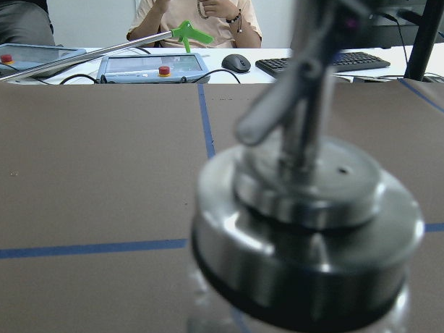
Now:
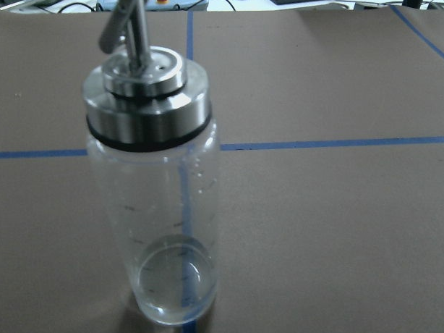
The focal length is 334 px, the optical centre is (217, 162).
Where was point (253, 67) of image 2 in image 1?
hidden
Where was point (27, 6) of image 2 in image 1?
[24, 78]
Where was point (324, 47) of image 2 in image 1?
[346, 120]
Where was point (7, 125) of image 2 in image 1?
out of view
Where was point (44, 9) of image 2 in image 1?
[42, 81]
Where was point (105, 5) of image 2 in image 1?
[108, 77]
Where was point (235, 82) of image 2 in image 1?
hidden
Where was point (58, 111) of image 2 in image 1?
[62, 195]
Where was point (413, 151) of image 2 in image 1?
out of view
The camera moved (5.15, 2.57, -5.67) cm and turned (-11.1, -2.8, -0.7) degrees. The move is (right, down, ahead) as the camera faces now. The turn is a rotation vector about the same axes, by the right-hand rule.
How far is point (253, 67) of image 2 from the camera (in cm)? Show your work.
In image 1: hidden, so can't triangulate
Estimated depth ≈ 48.5 cm
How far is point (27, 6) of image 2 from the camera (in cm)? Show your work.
In image 1: (24, 78)
Lens distortion: small
With the camera's turn undone = (24, 78) rotated by (11.1, 2.8, 0.7) degrees = (34, 6)
Shift in x = 34 − 27 = 7 px, too small to triangulate
Estimated depth ≈ 88.0 cm
